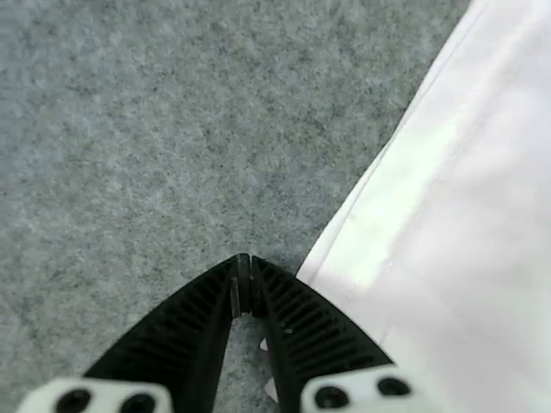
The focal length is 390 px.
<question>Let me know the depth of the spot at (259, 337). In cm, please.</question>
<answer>13.2cm</answer>
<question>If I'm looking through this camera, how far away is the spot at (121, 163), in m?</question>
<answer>0.134m</answer>
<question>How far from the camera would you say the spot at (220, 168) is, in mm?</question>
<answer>131mm</answer>
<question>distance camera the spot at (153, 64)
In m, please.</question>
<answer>0.131m</answer>
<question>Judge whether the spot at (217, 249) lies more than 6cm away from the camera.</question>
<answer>yes</answer>
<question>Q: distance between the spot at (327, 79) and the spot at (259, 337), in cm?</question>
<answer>8.8cm</answer>
